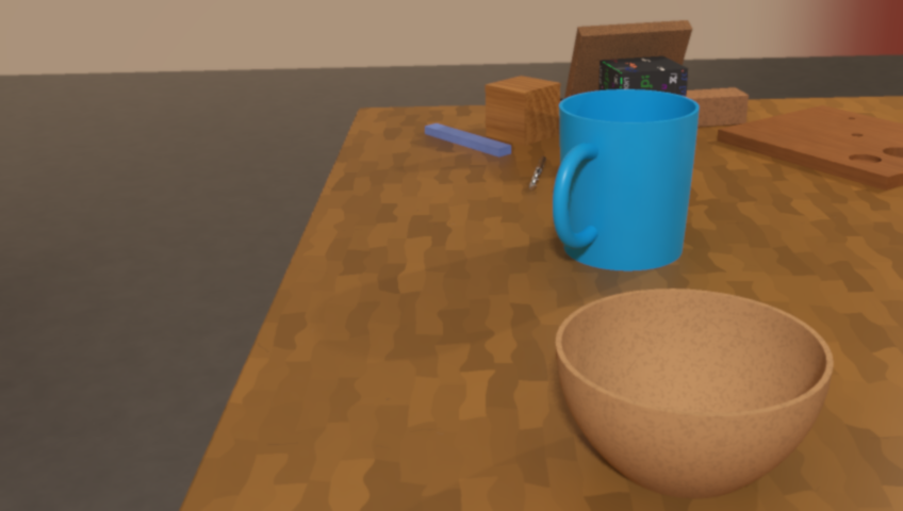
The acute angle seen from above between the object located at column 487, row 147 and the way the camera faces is 39 deg.
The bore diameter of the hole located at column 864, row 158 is 1.0 inches.
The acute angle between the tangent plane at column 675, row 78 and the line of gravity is 0 deg.
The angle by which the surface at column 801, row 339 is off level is 86 deg.
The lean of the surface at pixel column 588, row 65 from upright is 27 deg.
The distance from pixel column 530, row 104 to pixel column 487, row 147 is 2.4 inches.
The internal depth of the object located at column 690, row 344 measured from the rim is 2.2 inches.
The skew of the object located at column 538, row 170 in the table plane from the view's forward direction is 12 deg.
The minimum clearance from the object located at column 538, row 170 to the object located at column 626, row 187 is 3.8 inches.
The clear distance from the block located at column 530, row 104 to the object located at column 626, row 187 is 8.8 inches.
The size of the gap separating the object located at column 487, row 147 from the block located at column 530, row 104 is 0.9 inches.
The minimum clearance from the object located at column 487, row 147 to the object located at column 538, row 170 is 1.5 inches.
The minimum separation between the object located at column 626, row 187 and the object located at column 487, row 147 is 7.8 inches.
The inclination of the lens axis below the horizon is 23 deg.
